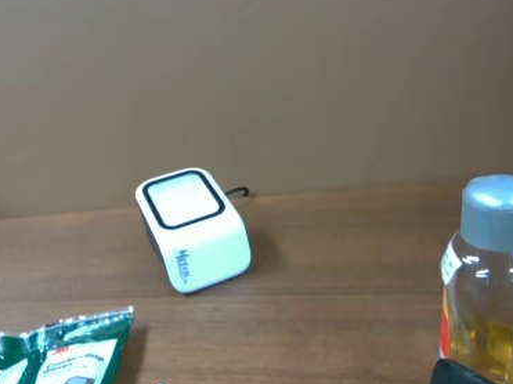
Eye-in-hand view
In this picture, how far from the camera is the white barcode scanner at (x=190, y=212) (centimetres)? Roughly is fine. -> 46 cm
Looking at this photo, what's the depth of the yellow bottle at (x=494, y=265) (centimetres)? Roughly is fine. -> 20 cm
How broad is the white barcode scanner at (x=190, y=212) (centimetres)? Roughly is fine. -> 9 cm
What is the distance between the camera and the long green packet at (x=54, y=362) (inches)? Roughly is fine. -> 14 in
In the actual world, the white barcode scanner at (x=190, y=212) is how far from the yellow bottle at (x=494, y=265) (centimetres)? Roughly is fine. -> 30 cm
